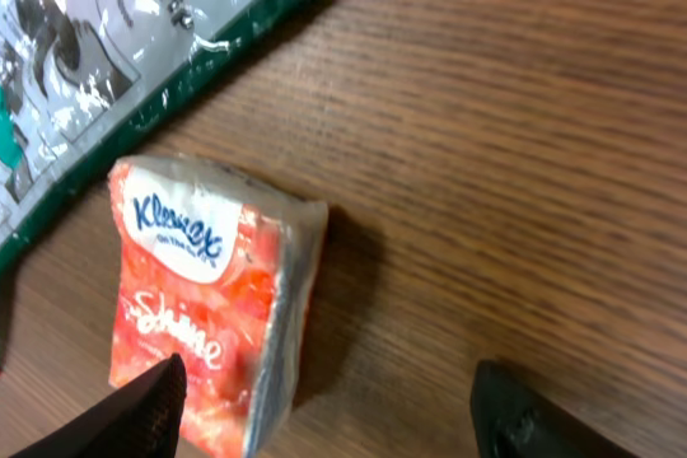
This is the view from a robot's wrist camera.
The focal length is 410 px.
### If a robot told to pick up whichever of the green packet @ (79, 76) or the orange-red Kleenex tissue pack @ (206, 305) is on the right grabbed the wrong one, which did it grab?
The green packet

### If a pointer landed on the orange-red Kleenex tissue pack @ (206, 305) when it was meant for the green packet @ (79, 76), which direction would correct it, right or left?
Left

